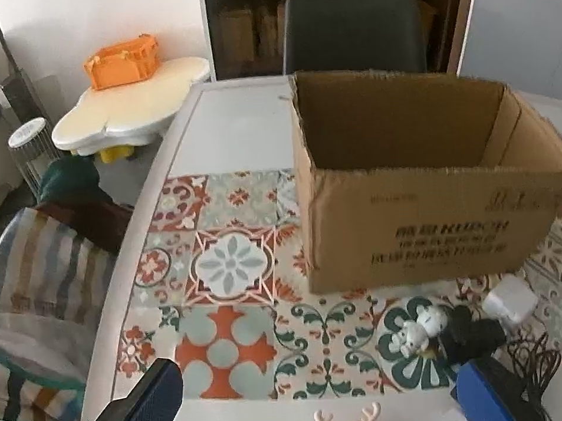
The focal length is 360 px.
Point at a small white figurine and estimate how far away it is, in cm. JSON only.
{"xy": [410, 341], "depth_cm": 29.3}
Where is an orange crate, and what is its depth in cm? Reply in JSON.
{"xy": [128, 62], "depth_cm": 110.8}
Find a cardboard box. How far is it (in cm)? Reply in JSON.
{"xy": [423, 176], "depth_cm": 22.5}
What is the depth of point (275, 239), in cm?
38.2
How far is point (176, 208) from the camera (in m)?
0.410
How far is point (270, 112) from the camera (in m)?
0.542
